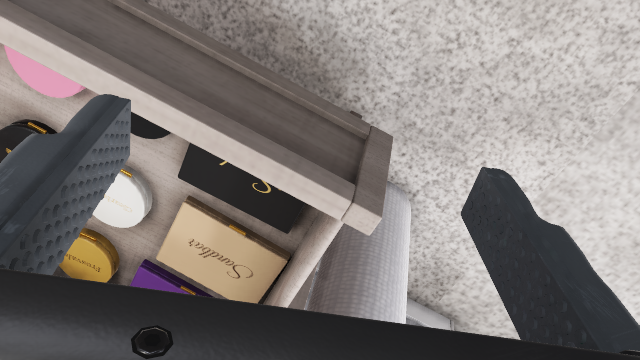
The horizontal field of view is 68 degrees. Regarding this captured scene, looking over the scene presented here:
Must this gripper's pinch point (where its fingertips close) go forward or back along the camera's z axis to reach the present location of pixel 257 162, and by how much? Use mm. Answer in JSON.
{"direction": "forward", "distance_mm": 116}

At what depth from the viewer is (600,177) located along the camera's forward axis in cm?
99.7

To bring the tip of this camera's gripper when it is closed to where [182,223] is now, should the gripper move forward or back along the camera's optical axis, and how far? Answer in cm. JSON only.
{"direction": "forward", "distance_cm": 26.6}

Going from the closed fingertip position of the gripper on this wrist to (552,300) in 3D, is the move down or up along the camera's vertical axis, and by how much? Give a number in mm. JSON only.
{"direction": "down", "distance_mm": 34}

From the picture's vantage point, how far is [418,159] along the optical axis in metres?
1.06

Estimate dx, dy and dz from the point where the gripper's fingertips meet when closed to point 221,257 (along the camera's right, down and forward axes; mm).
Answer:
(-86, 76, 277)

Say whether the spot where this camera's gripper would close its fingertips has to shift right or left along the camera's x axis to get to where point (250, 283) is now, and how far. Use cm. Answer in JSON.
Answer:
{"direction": "left", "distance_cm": 6.1}

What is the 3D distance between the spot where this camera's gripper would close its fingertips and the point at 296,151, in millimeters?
143

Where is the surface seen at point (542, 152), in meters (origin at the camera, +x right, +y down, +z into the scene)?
(0.467, -0.058, 0.994)

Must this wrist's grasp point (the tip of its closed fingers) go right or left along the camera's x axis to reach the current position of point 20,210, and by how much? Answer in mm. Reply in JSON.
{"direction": "left", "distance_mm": 53}

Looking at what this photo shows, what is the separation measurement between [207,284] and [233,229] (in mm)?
75

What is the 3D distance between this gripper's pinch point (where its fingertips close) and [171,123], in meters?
0.14

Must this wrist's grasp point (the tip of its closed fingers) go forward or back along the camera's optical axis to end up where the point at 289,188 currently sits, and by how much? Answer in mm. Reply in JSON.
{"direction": "forward", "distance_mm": 120}

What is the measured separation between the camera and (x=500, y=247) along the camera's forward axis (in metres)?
0.13

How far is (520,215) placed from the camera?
13.2cm

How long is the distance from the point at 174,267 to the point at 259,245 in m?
0.09

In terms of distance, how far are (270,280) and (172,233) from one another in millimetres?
98

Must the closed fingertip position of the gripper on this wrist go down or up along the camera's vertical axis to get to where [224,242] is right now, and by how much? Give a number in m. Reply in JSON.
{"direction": "down", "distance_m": 0.062}

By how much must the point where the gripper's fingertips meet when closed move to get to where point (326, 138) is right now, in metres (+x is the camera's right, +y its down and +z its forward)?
(0.008, -0.022, 0.173)

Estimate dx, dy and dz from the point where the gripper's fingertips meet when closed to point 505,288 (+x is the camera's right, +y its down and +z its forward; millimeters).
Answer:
(54, 36, -23)
